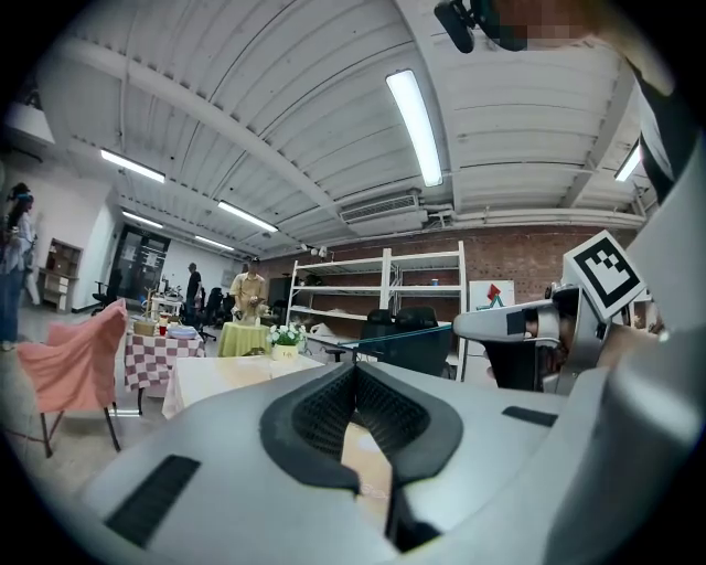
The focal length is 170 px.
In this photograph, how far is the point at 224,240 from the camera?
428.1 centimetres

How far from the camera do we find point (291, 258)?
455.7 centimetres

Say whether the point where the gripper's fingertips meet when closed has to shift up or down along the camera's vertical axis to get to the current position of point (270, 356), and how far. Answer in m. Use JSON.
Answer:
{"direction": "down", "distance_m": 0.323}

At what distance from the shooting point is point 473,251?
7.389 ft

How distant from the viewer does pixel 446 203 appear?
235.6 centimetres

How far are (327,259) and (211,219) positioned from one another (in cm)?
323.1

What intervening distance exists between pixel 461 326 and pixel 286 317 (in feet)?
13.16

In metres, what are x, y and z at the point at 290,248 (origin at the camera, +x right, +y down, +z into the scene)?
(-1.800, -0.965, 4.653)

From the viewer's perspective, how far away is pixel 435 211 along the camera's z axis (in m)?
2.29

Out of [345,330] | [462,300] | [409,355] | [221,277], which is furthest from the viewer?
[221,277]

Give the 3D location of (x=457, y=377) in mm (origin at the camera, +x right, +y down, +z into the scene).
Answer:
(1172, 1076, 1525)

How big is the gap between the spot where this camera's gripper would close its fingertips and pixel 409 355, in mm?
1203

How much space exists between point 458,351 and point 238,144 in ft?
11.45

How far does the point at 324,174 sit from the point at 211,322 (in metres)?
3.62

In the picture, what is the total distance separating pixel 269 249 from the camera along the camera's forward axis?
5.24m

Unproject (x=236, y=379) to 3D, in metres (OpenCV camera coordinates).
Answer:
(-0.386, 0.326, 0.444)

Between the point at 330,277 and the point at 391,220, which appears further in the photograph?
the point at 330,277

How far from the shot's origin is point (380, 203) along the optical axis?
2.33 meters

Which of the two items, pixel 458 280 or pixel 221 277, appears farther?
pixel 221 277

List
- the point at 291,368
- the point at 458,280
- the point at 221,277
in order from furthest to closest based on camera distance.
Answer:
the point at 221,277
the point at 458,280
the point at 291,368

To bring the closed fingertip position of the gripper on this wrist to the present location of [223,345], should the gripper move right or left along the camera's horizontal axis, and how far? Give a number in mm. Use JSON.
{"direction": "left", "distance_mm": 1499}

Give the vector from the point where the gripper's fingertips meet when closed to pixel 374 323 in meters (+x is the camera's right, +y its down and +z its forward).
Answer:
(0.243, 0.423, 1.721)

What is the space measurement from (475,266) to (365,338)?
1979 millimetres

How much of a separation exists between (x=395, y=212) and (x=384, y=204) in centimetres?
21.8

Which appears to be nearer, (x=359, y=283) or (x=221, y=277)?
(x=359, y=283)

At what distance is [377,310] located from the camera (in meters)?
1.89

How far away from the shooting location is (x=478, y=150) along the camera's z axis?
4.373 ft
